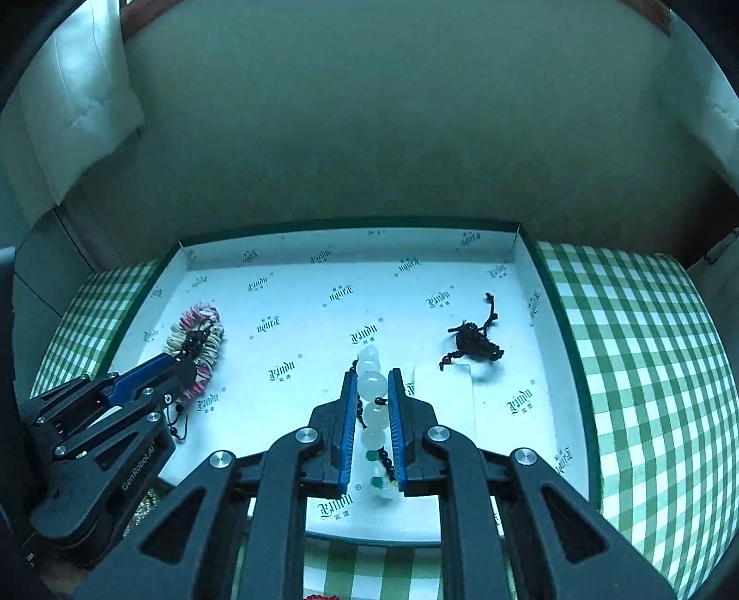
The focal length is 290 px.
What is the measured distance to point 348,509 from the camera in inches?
4.75

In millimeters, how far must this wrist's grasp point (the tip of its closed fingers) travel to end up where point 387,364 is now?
45

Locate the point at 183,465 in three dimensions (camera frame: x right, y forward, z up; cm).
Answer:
(-12.4, 13.4, -10.1)

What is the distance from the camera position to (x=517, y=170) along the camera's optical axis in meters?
0.226

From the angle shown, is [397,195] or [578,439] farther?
[397,195]

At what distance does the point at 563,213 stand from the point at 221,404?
36.7cm

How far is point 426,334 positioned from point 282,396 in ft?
0.328

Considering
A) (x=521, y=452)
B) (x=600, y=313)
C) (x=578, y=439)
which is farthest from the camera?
(x=600, y=313)

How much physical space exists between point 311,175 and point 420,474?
0.267m

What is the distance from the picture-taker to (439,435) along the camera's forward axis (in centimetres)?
7.6

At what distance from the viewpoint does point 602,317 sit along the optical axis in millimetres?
178

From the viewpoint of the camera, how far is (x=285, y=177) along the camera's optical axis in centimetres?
25.5

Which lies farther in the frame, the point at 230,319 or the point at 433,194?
the point at 433,194

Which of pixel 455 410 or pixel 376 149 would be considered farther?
pixel 376 149

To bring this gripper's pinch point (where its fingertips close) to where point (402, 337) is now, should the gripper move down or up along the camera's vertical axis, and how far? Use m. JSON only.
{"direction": "up", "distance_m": 0.019}

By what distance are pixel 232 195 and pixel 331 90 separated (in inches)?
6.28

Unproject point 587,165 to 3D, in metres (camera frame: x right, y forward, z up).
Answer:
(0.221, 0.200, 0.151)

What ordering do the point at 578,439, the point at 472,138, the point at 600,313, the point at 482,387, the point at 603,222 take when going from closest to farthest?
1. the point at 578,439
2. the point at 482,387
3. the point at 600,313
4. the point at 472,138
5. the point at 603,222

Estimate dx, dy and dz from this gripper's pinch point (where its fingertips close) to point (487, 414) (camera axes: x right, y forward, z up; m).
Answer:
(0.065, 0.017, -0.023)

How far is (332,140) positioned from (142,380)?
0.241m

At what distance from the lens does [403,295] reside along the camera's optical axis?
207mm

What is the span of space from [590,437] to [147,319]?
1.107 feet

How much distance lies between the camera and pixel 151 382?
0.396ft

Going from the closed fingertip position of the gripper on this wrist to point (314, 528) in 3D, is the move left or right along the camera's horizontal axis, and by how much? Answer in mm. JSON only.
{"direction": "left", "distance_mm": 32}

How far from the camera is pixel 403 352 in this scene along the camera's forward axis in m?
0.178

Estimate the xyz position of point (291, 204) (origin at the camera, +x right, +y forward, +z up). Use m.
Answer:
(-0.085, 0.275, 0.112)

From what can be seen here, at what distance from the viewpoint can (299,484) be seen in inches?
2.38
